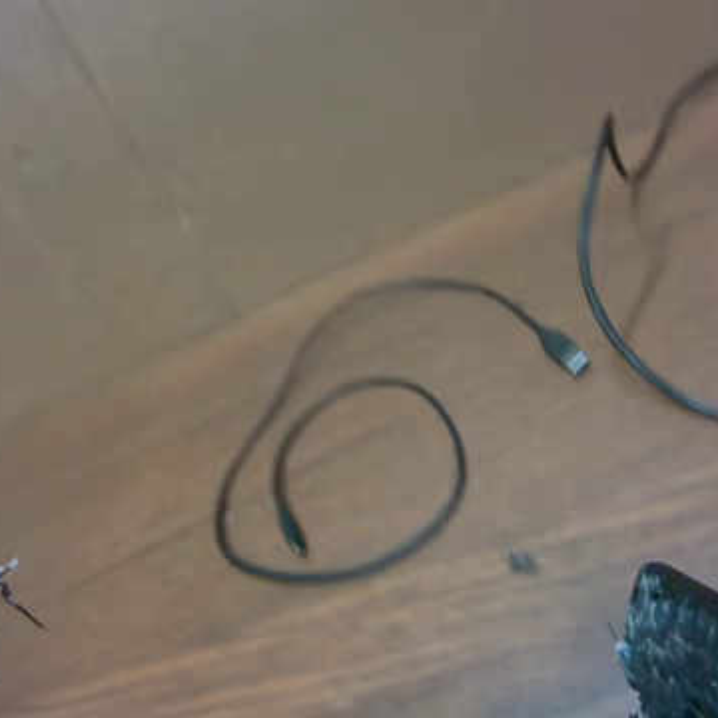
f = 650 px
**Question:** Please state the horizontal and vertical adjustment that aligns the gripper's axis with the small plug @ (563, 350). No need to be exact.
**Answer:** You'd move 14 cm right and 8 cm down.

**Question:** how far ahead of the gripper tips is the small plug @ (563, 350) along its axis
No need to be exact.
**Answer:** Approx. 27 cm.

